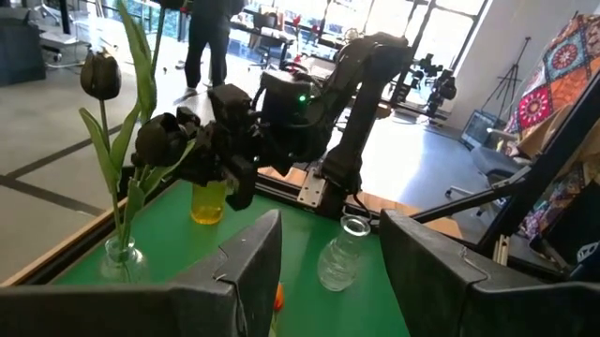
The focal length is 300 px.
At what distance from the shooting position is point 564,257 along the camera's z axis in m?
2.295

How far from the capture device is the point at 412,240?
79 mm

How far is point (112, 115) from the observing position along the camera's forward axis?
2.592 meters

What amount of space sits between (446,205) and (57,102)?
10.225ft

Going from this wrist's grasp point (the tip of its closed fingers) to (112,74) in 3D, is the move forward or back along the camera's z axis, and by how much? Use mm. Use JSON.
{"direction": "forward", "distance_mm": 198}

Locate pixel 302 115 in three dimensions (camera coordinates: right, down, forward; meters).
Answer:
(-0.001, -0.073, 0.399)

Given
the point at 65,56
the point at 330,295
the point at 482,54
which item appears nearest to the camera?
the point at 330,295

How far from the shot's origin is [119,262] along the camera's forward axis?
358 mm

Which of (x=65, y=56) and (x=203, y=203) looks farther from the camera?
(x=65, y=56)

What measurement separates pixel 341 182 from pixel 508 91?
17.387 ft

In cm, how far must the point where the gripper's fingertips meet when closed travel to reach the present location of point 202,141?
27.2

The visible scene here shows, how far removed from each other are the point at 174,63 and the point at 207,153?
436.4 cm

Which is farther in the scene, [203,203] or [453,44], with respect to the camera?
[453,44]

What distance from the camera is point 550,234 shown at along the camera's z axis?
2.472 metres

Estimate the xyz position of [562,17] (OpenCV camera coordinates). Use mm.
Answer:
(3627, -2165, 4219)

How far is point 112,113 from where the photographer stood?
8.622 feet

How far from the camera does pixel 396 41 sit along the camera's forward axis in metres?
0.532

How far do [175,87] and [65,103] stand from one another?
1.187m

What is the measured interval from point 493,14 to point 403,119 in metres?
1.938

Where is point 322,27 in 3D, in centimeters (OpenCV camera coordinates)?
(26.0, -189.9, 398.7)

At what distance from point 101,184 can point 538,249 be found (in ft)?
10.838

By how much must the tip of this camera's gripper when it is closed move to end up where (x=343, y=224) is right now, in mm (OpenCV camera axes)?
(56, 68, 392)

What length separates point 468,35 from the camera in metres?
4.615

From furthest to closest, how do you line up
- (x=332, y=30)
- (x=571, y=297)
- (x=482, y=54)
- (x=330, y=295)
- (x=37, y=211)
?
(x=482, y=54) > (x=332, y=30) > (x=37, y=211) > (x=330, y=295) > (x=571, y=297)

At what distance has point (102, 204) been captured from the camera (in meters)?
1.687

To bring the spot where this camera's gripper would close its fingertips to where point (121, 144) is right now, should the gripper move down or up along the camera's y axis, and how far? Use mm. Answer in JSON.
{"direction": "up", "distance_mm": 48}
